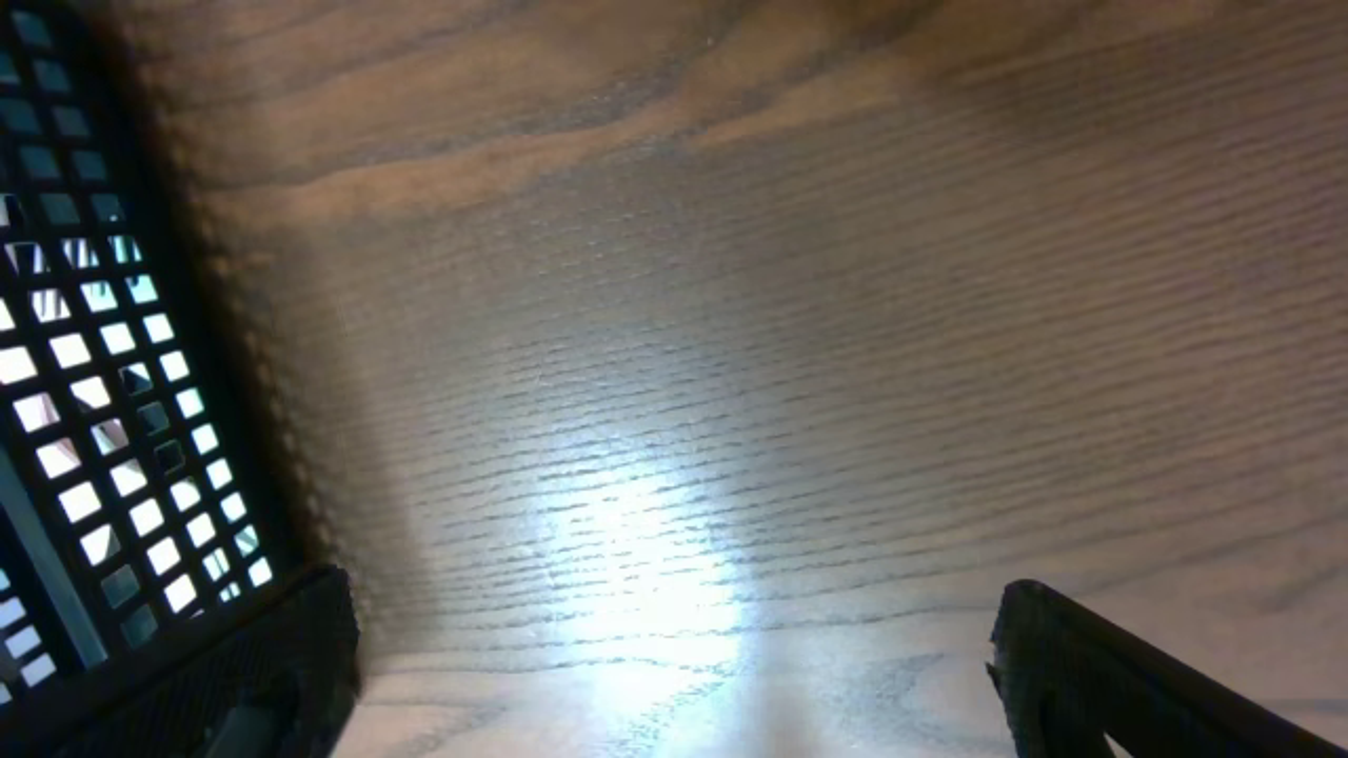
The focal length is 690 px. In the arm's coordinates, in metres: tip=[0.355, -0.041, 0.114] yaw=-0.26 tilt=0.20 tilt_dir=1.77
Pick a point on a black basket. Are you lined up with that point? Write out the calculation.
Black basket: at (148, 533)
Going straight down, the gripper lands at: (706, 388)
Gap right in the image ≈ -0.152 m
Gap up in the image ≈ -0.033 m
Image right, in the arm's axes = (cos(yaw), sin(yaw)) = (cos(-0.26), sin(-0.26)) = (0.966, -0.257)
Image up, in the arm's axes = (-sin(yaw), cos(yaw)) = (0.257, 0.966)
Move = gap right × image right + gap up × image up = -0.152 × (0.966, -0.257) + (-0.033) × (0.257, 0.966) = (-0.155, 0.007) m
New position = tip + move = (0.355, -0.041) + (-0.155, 0.007) = (0.200, -0.034) m
Length of the move = √((-0.155)² + 0.007²) = 0.155 m
Lined up (within 0.02 m)? 0.155 ≥ 0.02, so no
